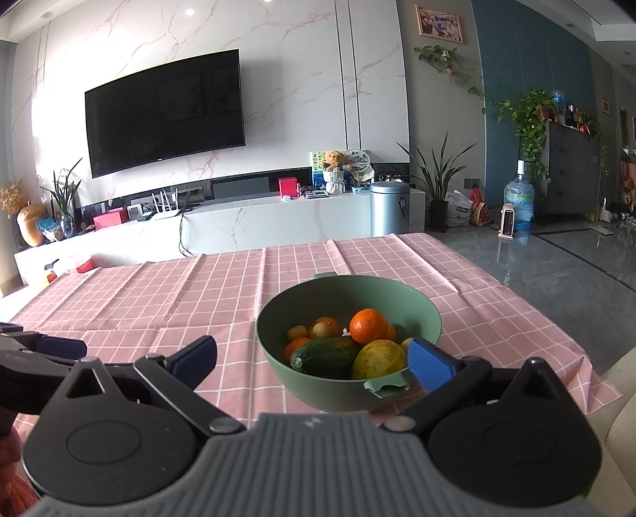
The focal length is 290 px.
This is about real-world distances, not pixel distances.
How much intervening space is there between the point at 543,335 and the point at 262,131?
1.975 metres

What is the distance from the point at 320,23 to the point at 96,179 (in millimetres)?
2036

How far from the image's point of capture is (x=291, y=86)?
1.775m

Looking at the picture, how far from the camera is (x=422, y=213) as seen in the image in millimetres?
1989

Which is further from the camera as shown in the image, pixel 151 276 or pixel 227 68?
pixel 227 68

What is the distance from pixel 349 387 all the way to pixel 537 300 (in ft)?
4.470

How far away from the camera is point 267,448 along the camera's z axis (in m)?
0.048

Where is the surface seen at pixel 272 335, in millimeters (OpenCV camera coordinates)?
(-47, 76, 330)

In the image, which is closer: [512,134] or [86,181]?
[86,181]

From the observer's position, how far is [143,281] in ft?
2.048

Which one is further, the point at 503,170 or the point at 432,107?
the point at 503,170

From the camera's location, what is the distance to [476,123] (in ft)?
6.609

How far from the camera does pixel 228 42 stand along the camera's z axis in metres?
1.571

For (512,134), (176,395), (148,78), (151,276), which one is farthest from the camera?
(512,134)

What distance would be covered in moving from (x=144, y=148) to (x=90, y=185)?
63.0cm

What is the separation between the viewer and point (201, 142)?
1745 millimetres

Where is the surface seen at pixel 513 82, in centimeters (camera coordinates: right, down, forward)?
(182.4, -169.0, 185.4)

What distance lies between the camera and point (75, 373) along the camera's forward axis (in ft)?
0.210

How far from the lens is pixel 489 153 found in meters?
2.116

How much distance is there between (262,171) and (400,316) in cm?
184.3

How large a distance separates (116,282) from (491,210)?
2683mm

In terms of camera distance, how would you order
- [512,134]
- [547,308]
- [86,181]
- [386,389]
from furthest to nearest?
[512,134]
[86,181]
[547,308]
[386,389]

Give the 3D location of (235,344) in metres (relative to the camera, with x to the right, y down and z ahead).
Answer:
(-0.109, 0.107, 0.401)
